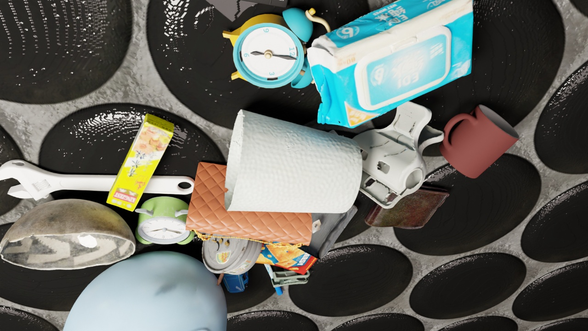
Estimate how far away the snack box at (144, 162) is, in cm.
59.1
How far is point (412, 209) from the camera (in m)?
0.718
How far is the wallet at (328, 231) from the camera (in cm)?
70.8
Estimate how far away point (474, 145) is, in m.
0.576
